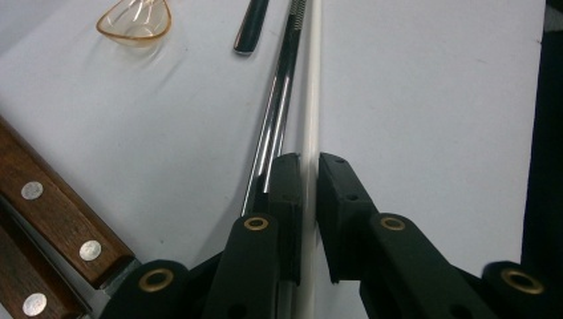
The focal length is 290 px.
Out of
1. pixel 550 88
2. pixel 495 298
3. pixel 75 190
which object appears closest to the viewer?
pixel 495 298

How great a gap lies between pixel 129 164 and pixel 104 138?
0.015 metres

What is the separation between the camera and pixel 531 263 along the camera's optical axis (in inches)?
4.46

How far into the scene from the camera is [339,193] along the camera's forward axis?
3.01 inches

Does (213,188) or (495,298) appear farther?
(213,188)

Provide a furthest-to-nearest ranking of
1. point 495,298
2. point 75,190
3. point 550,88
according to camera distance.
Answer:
point 550,88 > point 75,190 > point 495,298

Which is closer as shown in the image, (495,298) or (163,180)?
(495,298)

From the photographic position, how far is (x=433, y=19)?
0.527 feet

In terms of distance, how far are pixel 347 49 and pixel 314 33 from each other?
0.061 feet

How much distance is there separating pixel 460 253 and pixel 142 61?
15.4 centimetres

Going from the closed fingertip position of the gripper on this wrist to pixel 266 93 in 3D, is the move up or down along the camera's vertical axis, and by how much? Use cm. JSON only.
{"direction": "up", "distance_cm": 3.7}

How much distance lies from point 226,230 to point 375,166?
0.214 ft

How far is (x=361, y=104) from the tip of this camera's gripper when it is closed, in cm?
4.6

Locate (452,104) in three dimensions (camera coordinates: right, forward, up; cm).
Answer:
(8.3, 13.9, 2.7)

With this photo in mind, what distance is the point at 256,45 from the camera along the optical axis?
0.138m

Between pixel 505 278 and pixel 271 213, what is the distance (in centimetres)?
5.0

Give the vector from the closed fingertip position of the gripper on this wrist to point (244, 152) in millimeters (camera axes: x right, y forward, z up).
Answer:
(-24, 2, 11)

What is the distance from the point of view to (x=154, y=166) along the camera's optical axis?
109mm

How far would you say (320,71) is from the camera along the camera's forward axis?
0.136 meters

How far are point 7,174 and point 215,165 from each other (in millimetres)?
66

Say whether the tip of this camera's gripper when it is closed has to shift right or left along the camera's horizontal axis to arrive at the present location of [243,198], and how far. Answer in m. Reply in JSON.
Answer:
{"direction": "left", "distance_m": 0.024}

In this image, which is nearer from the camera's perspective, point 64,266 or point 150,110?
point 64,266

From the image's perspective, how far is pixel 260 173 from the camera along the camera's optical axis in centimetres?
11.3

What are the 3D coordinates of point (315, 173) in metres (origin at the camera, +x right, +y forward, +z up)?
(0.012, 0.099, -0.005)

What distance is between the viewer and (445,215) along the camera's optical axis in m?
0.116

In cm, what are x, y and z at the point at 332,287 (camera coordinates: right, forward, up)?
(1.6, 8.8, -3.9)

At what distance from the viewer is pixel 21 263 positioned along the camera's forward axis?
0.273 ft
